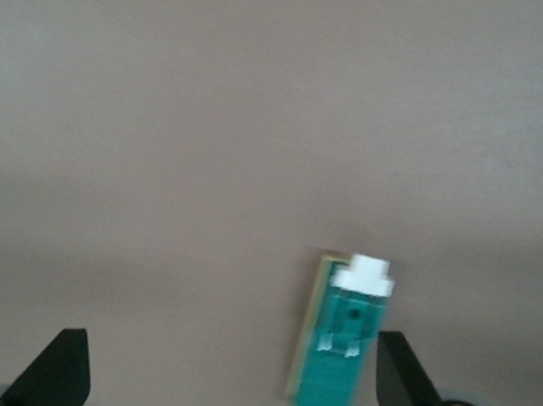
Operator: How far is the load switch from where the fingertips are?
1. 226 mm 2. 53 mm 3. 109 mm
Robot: 1
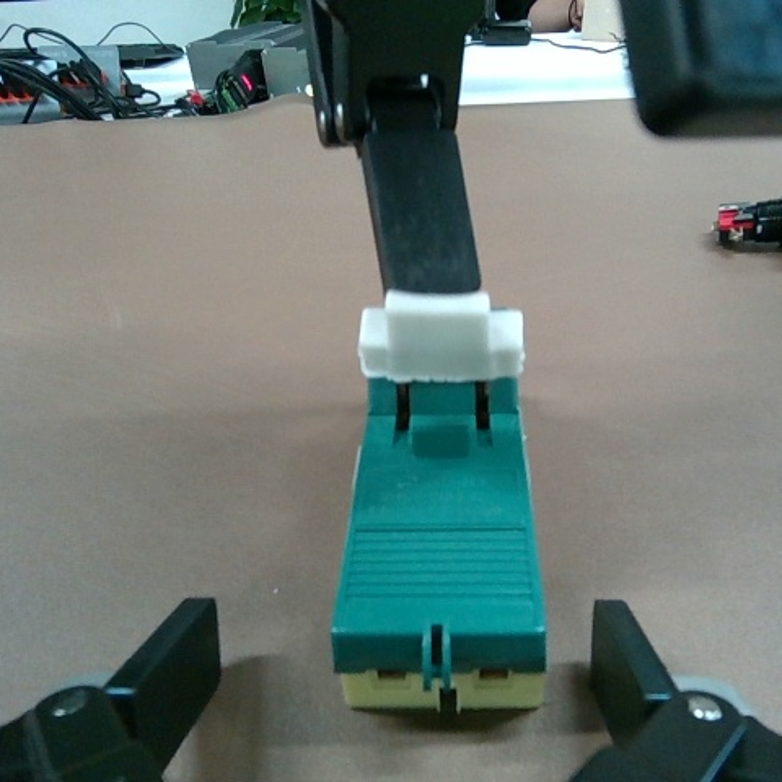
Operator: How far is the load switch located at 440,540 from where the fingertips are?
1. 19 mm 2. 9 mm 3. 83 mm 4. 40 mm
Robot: 4
